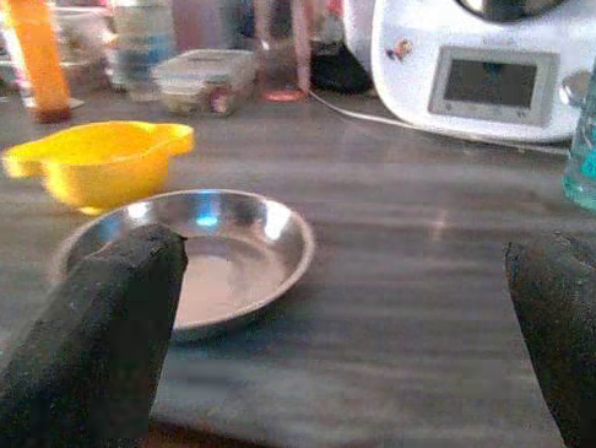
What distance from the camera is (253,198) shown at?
357 millimetres

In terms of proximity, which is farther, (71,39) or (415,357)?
(71,39)

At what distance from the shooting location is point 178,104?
0.610 m

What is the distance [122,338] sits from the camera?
7.0 cm

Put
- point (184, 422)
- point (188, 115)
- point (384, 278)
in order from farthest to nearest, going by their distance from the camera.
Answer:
point (188, 115)
point (384, 278)
point (184, 422)

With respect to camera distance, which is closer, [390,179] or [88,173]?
[88,173]

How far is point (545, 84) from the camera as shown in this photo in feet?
1.646

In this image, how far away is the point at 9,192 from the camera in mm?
438

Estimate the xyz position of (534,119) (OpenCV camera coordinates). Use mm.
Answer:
(242, -107, 496)

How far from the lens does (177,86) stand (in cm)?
58.9

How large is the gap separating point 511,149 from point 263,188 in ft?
0.928

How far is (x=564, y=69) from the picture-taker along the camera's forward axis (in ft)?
1.639

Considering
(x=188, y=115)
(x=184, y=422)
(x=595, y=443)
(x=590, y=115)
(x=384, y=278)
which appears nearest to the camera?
(x=595, y=443)

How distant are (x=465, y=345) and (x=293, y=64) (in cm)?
50.1

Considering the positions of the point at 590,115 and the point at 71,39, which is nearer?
the point at 590,115

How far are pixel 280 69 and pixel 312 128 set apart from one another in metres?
0.135

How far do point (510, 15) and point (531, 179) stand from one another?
193 millimetres

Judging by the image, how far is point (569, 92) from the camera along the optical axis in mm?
489

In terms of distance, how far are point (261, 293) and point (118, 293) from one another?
0.758 feet

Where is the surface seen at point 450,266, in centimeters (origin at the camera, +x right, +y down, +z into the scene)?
(10.5, 2.9, 33.6)

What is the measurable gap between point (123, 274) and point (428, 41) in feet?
1.817

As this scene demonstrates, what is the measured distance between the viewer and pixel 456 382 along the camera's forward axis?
247mm

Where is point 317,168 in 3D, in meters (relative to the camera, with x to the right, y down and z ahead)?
(0.019, -0.054, 0.481)
